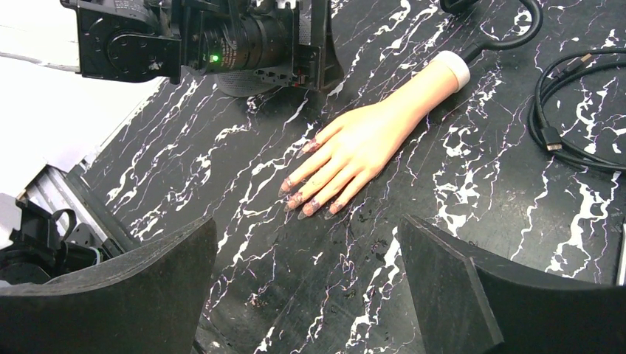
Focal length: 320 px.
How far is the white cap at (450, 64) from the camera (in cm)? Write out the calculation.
Physical size ≈ 4.7 cm
Endpoints: (440, 52), (466, 84)
Apparent size = √((466 − 440)² + (84 − 52)²) = 41 px
Depth = focal length × physical size ÷ apparent size = 320 × 4.7 ÷ 41 = 36.7 cm
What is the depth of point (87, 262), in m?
0.44
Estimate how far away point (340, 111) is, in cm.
44.7
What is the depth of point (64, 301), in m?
0.06
